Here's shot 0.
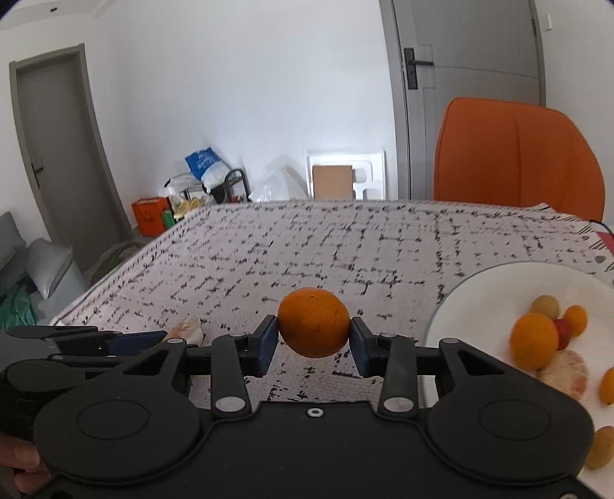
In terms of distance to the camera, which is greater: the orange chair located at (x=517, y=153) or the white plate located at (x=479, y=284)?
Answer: the orange chair
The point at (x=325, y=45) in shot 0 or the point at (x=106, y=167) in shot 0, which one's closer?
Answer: the point at (x=325, y=45) in shot 0
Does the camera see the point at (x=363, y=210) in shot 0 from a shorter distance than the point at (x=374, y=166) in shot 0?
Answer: yes
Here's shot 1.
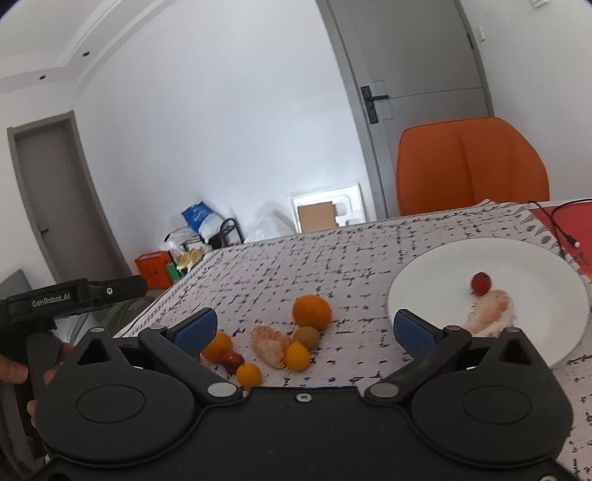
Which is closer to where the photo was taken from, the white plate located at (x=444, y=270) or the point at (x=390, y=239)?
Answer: the white plate located at (x=444, y=270)
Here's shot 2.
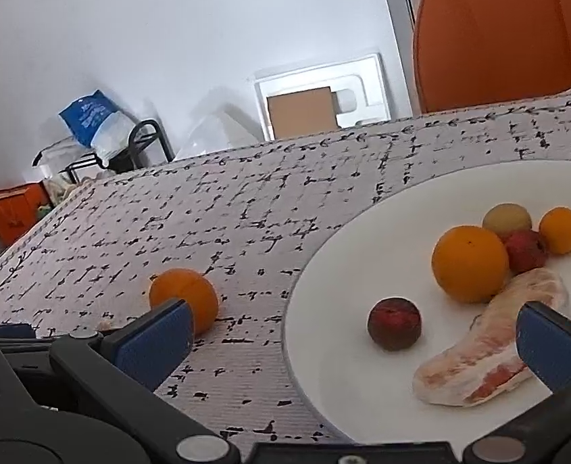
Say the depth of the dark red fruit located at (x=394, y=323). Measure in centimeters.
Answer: approx. 22.8 cm
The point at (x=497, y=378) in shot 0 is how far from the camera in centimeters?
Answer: approx. 5.9 cm
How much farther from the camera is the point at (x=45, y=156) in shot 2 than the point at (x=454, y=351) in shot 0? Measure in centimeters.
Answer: 199.7 cm
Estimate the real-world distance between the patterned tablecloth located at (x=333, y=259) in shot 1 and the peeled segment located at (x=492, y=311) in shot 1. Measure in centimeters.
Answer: approx. 26.5 cm
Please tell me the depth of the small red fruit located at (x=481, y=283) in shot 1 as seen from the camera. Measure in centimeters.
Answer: approx. 24.6 cm
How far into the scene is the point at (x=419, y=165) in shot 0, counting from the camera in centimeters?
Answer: approx. 149.4 cm
